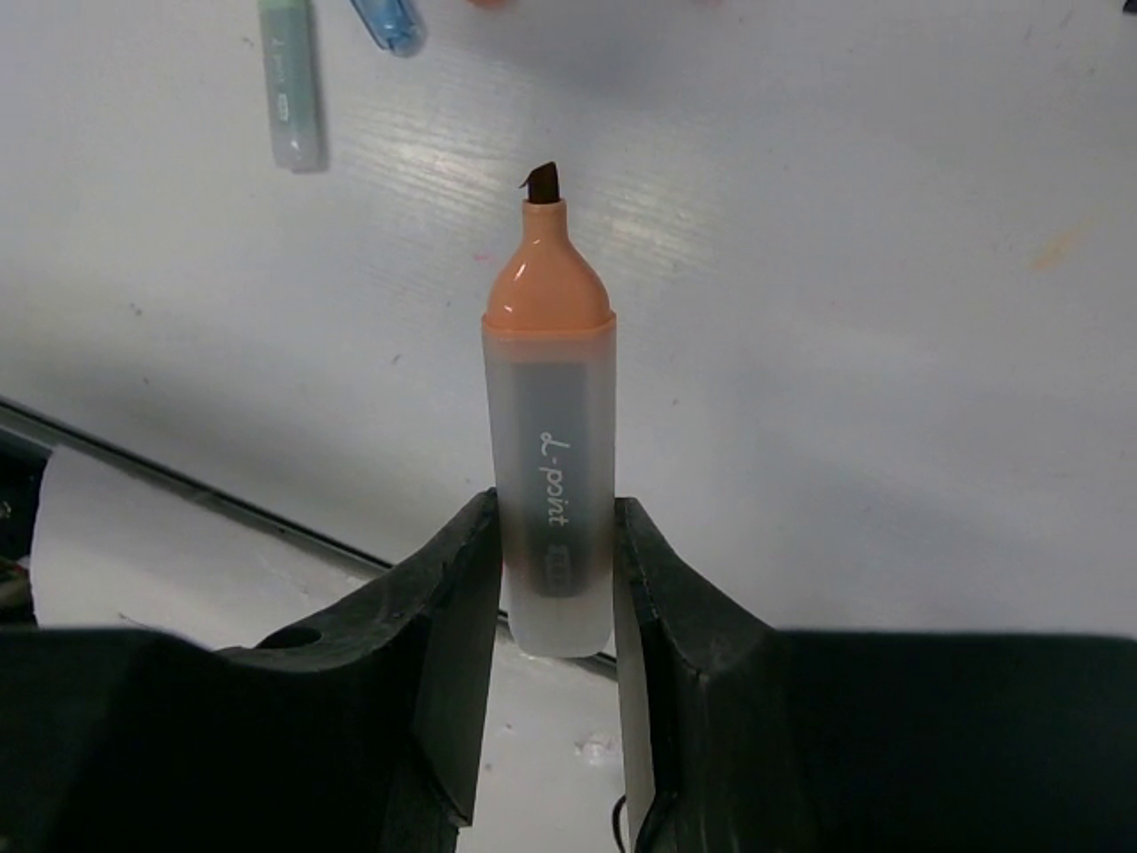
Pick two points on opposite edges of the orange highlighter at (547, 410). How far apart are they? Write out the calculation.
Real span: about 2.2 cm
Opposite edges: (491, 410), (613, 410)
Span in pixels = 613 - 491 = 122 px
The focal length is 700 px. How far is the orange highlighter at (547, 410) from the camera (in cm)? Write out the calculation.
Distance from the camera = focal length * real span / span in pixels = 700 * 2.2 / 122 = 12.6 cm
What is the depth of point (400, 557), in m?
0.381
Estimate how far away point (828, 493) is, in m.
0.323
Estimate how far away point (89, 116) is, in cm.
38.0
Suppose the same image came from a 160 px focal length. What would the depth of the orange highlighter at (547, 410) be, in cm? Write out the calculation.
Distance from the camera = focal length * real span / span in pixels = 160 * 2.2 / 122 = 2.9 cm
